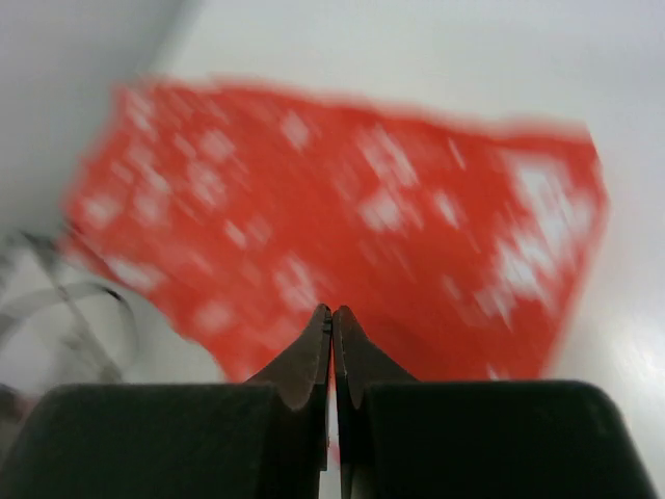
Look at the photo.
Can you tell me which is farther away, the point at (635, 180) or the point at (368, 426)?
the point at (635, 180)
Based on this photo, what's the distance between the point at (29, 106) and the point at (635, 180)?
608 mm
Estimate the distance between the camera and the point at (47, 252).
550 mm
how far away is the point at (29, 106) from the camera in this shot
489 mm
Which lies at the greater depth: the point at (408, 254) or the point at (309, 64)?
the point at (309, 64)
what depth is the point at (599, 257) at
219 mm
